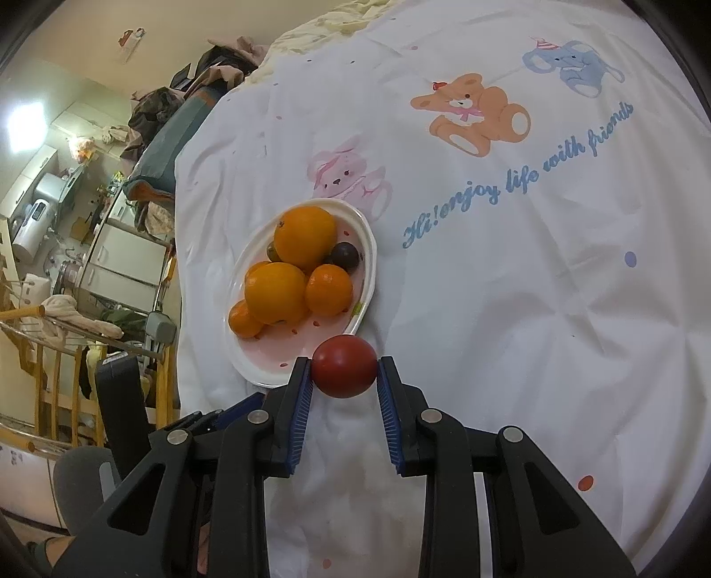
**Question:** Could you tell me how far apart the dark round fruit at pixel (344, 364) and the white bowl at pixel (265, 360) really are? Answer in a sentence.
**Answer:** From the dark round fruit at pixel (344, 364) to the white bowl at pixel (265, 360) it is 17.3 cm.

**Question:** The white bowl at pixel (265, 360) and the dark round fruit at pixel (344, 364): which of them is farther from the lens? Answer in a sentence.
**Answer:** Of the white bowl at pixel (265, 360) and the dark round fruit at pixel (344, 364), the one sitting further away is the white bowl.

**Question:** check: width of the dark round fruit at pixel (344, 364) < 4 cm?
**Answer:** yes

